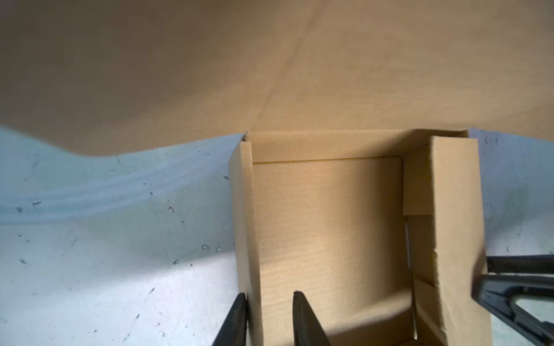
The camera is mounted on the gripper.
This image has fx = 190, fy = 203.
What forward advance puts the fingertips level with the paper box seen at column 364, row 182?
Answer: 84 mm more.
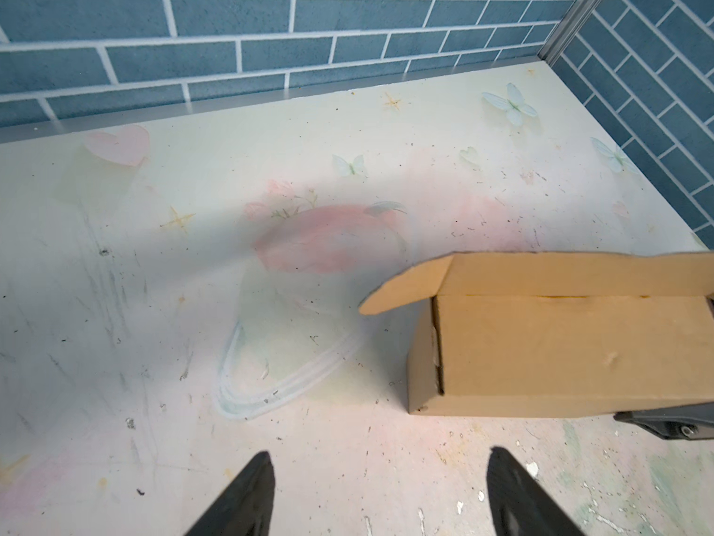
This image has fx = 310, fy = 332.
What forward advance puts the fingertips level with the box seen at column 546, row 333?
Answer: 100 mm more.
